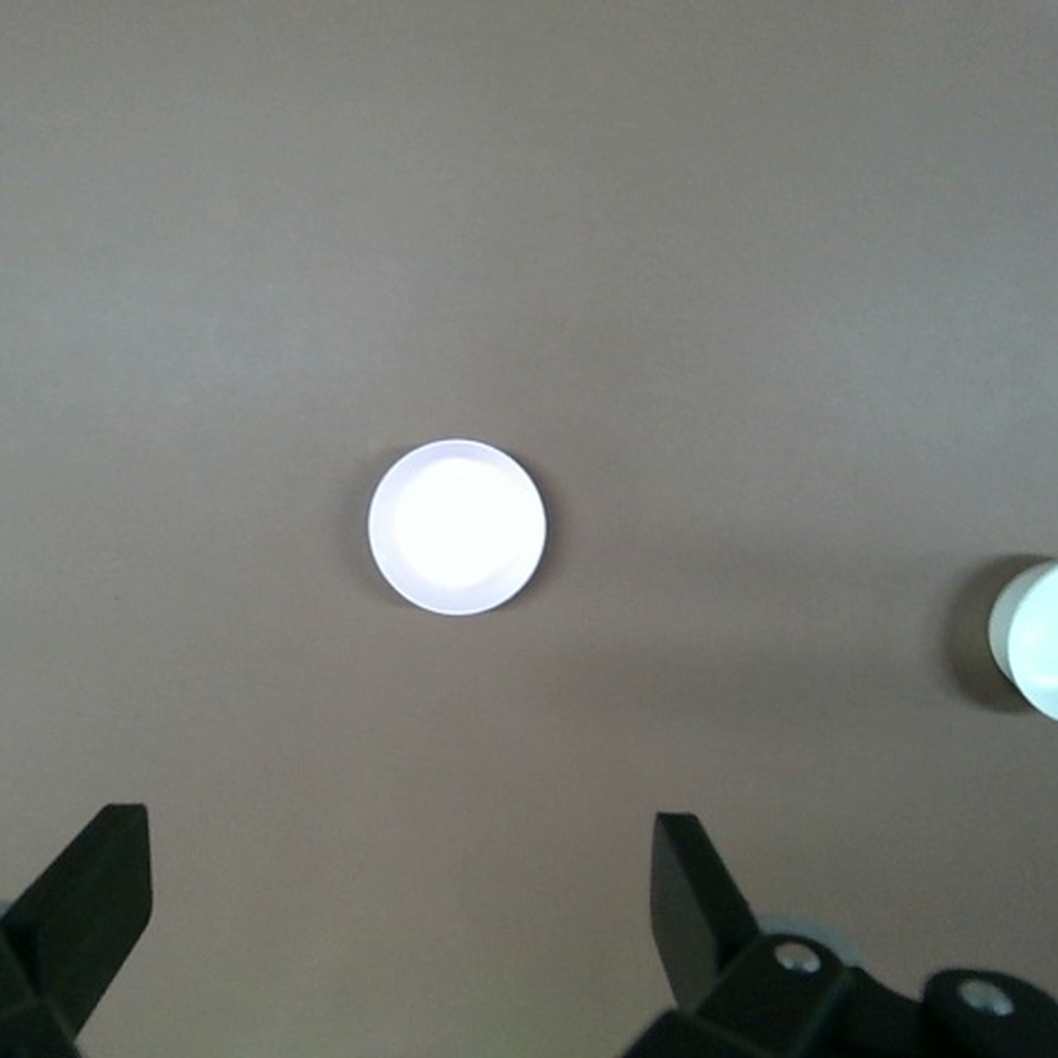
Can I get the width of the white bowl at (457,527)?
12.5 cm
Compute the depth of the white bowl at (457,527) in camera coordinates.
62.2 cm
